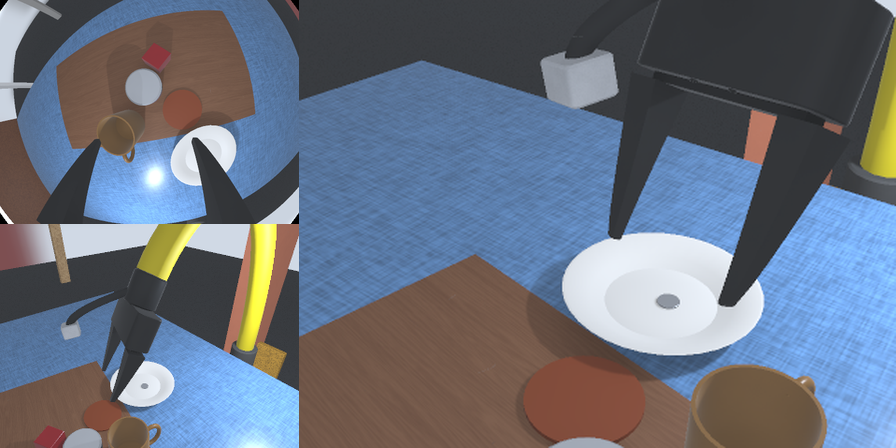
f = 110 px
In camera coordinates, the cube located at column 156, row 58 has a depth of 218 mm.
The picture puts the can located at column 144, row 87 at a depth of 242 mm.
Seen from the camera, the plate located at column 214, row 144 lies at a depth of 260 mm.
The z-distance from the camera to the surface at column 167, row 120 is 274 mm.
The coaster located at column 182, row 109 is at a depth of 264 mm.
